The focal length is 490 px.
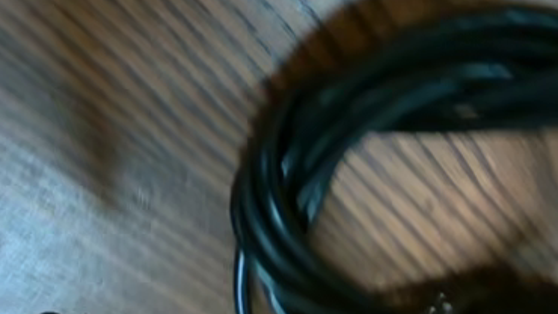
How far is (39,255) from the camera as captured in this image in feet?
0.383

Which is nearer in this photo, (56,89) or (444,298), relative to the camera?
(56,89)

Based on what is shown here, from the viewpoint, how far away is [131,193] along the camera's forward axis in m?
0.115

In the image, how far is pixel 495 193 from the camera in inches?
5.46

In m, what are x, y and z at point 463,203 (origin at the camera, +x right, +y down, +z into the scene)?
(0.051, 0.013, 0.137)

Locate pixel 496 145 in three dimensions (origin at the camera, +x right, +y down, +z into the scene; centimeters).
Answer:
(5.7, -0.3, 13.2)

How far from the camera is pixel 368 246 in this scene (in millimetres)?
137

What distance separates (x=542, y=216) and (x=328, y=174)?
2.85 inches

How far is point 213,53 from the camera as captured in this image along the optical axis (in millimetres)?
106

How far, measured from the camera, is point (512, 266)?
0.498 ft

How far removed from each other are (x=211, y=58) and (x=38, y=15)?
0.117 feet

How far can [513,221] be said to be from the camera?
5.68 inches

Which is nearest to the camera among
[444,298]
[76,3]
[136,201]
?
[76,3]

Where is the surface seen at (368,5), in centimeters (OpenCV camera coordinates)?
(1.9, -3.3, 10.9)

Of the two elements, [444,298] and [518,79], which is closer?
[518,79]

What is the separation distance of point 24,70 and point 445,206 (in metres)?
0.110

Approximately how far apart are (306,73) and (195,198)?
4.0 centimetres

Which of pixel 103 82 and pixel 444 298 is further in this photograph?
pixel 444 298

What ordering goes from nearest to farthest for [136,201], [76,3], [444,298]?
1. [76,3]
2. [136,201]
3. [444,298]

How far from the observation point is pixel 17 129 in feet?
0.338

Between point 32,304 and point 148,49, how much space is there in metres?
0.073

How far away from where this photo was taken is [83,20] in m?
0.098
